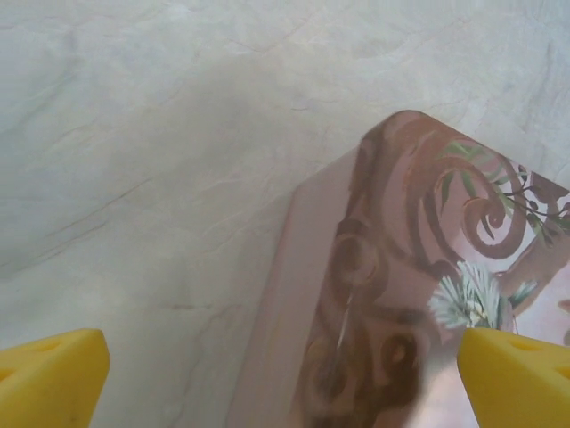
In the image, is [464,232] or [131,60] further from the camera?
[131,60]

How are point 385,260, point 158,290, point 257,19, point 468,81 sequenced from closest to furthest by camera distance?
point 385,260
point 158,290
point 257,19
point 468,81

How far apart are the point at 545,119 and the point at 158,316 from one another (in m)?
0.31

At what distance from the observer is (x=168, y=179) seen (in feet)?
0.55

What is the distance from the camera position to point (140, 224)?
160mm

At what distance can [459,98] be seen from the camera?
24.2 centimetres

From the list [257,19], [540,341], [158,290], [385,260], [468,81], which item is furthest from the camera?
[468,81]

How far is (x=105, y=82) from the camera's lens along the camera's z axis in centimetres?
16.6

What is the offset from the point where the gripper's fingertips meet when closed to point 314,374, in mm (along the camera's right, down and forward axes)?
(8, 7, -1)

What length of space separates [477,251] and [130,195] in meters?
0.14

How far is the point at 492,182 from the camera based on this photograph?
11.8cm

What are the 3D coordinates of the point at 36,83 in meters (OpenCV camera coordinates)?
(-0.109, -0.059, 0.156)

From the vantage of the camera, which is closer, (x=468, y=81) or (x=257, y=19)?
(x=257, y=19)

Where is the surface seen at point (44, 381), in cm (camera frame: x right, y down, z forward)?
(-4.8, 3.4, 7.0)

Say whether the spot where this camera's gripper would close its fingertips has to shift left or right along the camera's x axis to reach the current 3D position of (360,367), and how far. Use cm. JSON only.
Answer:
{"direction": "right", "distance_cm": 2.0}

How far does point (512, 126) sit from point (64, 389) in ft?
0.99

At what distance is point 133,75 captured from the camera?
171mm

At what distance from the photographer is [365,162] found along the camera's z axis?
105 mm

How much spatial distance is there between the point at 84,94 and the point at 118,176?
4.2cm

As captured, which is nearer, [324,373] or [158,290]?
[324,373]

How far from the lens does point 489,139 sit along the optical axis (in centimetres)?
24.5

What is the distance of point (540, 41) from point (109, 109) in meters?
0.33

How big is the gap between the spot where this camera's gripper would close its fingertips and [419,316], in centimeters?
4.1

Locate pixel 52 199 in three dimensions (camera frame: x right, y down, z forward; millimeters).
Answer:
(-99, -7, 150)

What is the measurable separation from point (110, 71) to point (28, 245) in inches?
3.47

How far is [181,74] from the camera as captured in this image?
17.9 cm

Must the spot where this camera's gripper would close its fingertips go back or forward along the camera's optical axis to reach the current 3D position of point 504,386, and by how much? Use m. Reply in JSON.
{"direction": "back", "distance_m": 0.017}
